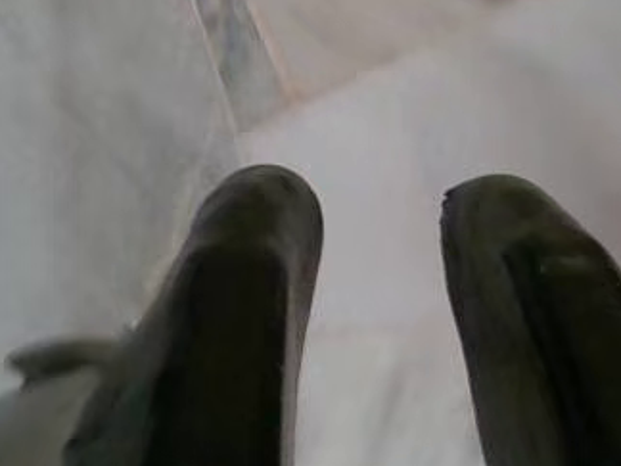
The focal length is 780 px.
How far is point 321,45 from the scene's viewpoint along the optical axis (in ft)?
2.233

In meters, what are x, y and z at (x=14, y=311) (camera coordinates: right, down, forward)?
(-0.257, 0.066, 0.696)

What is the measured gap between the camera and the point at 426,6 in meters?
0.679

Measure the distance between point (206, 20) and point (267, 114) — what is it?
0.100 m

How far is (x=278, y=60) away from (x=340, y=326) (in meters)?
0.243

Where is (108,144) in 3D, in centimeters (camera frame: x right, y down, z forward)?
(-17.8, -7.9, 68.5)

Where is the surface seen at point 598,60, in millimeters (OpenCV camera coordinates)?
(266, -159, 689)

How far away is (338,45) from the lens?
0.681 meters

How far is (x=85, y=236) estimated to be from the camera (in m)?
0.691

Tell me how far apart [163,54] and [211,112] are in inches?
2.60

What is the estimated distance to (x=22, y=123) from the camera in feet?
2.240

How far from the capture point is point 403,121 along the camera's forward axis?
0.687 meters

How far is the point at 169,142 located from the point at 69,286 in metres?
0.152

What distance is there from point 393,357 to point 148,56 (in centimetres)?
34.4

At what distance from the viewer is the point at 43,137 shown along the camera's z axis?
26.92 inches

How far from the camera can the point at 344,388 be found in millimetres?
701

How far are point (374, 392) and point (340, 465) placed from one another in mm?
71

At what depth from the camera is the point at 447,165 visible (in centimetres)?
69.0
